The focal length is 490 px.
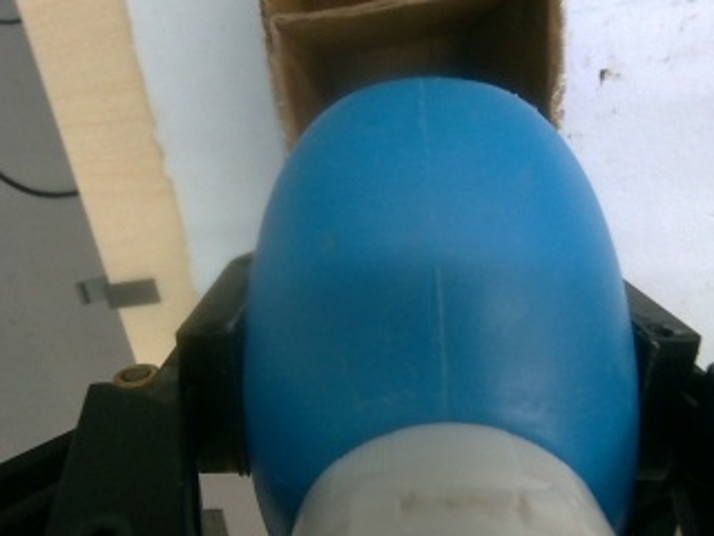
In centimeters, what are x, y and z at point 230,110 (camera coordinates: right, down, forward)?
(-8.8, -11.0, 34.0)

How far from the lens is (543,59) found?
0.170 metres

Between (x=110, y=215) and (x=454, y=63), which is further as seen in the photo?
(x=110, y=215)

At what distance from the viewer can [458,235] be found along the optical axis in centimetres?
6.8

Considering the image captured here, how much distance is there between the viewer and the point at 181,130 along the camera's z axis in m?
0.346

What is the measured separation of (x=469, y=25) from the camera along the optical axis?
0.279m

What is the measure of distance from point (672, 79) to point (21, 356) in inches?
53.22

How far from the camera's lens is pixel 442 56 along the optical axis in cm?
31.3

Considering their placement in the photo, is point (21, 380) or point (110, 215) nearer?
point (110, 215)

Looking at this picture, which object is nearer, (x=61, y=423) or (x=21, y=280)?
(x=21, y=280)

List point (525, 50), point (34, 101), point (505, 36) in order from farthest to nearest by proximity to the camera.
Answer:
1. point (34, 101)
2. point (505, 36)
3. point (525, 50)

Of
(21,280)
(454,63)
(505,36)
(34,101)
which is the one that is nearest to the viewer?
(505,36)

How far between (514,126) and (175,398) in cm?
6.8

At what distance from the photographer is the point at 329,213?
74 millimetres

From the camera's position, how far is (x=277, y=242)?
0.078 metres

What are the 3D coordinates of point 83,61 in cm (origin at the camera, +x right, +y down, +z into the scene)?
(-19.5, -14.8, 34.7)

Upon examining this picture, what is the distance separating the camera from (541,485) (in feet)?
0.175

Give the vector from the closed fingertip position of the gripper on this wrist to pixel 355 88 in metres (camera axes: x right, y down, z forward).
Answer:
(-0.012, -0.128, 0.210)

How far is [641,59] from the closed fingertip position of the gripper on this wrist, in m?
0.294

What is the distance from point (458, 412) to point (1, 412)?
1492 millimetres

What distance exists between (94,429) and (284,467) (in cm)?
2.5

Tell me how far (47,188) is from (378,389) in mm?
1175

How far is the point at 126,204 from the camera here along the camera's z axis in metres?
0.376

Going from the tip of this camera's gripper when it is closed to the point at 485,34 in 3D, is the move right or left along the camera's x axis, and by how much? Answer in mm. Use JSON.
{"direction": "right", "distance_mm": 58}

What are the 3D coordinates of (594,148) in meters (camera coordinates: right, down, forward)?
(0.161, -0.081, 0.324)

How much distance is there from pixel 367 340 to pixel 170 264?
1.171 ft

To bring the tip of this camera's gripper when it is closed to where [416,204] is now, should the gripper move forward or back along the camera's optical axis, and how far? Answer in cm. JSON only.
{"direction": "back", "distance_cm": 4.3}
